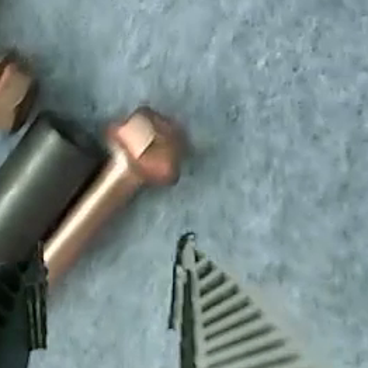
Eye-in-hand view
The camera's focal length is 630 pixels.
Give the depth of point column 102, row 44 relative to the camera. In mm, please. 144
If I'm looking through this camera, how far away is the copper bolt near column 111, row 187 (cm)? 14.4
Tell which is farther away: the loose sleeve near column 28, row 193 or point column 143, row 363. point column 143, row 363
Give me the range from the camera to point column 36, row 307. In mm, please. 118
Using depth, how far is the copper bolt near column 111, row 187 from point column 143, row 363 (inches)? 2.1
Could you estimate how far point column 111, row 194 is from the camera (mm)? 145
